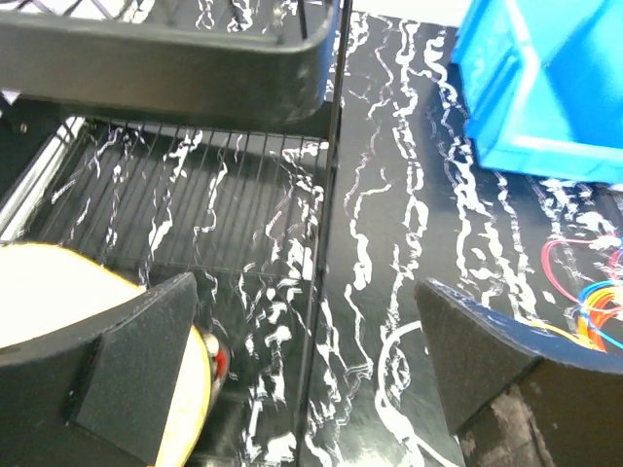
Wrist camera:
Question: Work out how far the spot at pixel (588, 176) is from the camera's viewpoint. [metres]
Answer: 0.376

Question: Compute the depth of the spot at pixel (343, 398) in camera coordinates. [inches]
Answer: 10.8

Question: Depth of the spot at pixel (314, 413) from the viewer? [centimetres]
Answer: 26.6

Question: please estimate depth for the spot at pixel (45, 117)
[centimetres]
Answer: 34.3

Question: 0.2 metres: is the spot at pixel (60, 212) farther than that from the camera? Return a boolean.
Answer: True

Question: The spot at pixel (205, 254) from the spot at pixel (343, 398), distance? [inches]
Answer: 6.2

